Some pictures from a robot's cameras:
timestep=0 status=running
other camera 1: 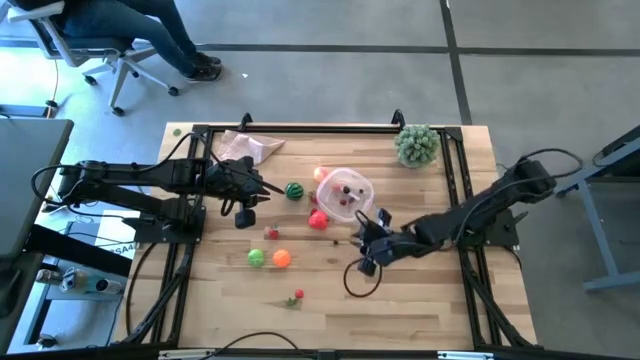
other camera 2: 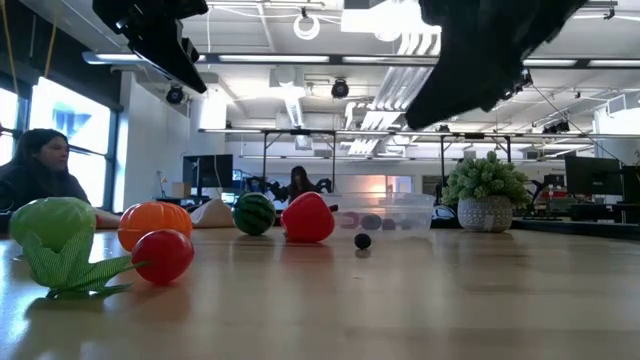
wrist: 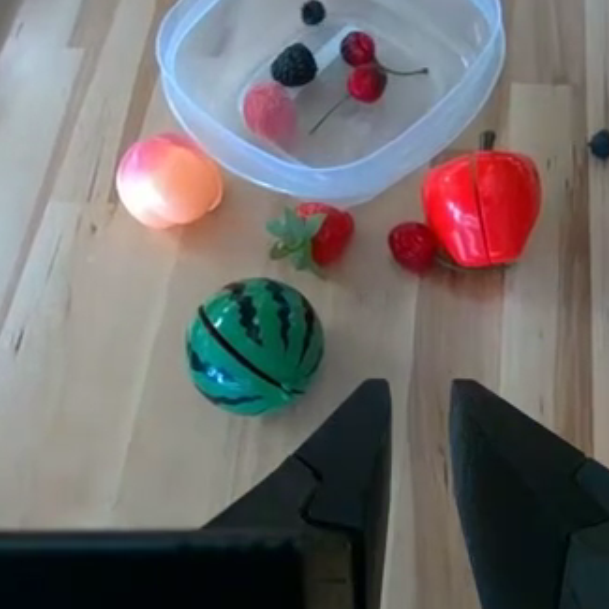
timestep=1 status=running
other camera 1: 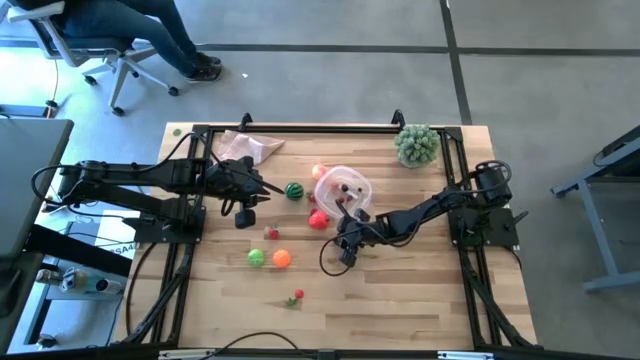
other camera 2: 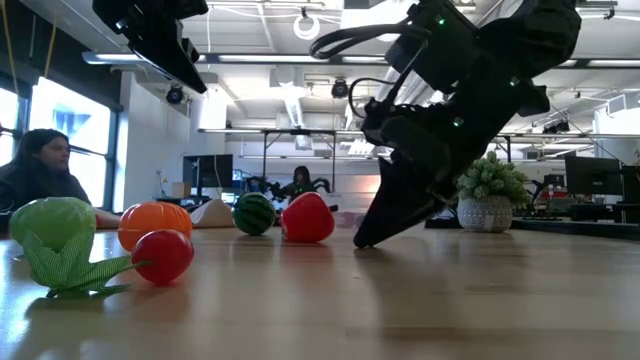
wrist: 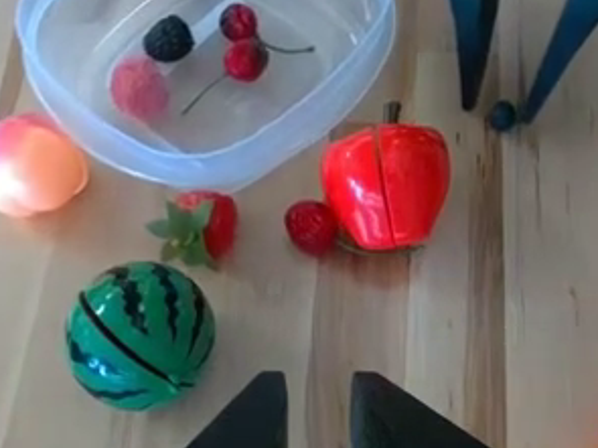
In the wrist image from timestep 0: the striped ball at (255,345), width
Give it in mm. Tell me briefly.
About 59mm across.
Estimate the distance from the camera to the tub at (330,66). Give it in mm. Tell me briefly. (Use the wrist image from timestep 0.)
It's 375mm away.
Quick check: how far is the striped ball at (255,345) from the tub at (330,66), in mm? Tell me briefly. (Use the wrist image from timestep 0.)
They're about 207mm apart.
